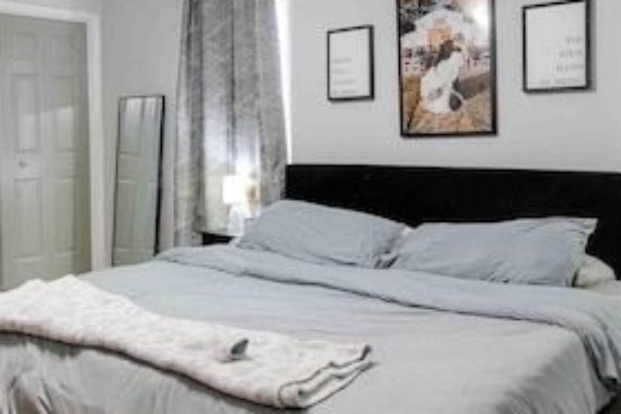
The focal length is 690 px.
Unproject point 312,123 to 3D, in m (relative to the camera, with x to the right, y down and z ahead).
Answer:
(0.01, -0.50, 4.01)

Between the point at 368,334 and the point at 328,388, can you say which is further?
the point at 368,334

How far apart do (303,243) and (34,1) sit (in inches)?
118

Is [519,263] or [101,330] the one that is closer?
[101,330]

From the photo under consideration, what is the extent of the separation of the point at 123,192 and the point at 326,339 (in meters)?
3.38

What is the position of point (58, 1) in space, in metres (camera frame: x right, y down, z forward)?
(-1.87, -1.54, 4.98)

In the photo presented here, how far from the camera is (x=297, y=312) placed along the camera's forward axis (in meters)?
2.37

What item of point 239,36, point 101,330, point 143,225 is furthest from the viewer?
point 143,225

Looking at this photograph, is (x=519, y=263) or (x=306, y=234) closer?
(x=519, y=263)

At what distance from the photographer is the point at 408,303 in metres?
2.44

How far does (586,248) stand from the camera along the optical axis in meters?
2.95

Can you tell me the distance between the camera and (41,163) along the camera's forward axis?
4993 millimetres

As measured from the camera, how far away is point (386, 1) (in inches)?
143

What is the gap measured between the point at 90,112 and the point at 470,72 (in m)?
3.11

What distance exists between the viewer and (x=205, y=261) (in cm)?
316

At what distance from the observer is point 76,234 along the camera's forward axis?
17.2ft

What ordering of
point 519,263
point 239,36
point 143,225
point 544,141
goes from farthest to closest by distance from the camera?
point 143,225 → point 239,36 → point 544,141 → point 519,263

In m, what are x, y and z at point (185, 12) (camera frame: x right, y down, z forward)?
(-0.83, -1.29, 4.44)

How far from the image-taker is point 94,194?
17.3 ft

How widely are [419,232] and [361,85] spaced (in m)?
1.02

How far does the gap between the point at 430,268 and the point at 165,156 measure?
252cm

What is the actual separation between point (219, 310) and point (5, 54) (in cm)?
330

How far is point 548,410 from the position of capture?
1.74 metres
